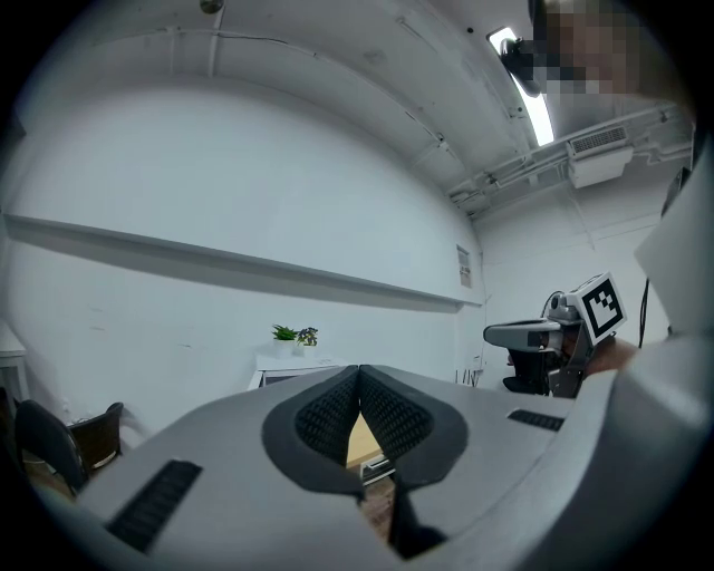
Question: Am I right that the spot at column 401, row 328 is closer to the camera than the spot at column 213, row 336, or not? Answer yes or no.
Answer: no

Question: the camera and the spot at column 432, row 265 less than 3 m apart? Answer yes or no.
Answer: yes

Question: Who is nearer to the camera, the spot at column 442, row 201 or the spot at column 350, row 216?
Answer: spot at column 350, row 216

Question: For this image, determine the depth of the spot at column 356, row 297. (in m) Digits only.
Answer: 1.25

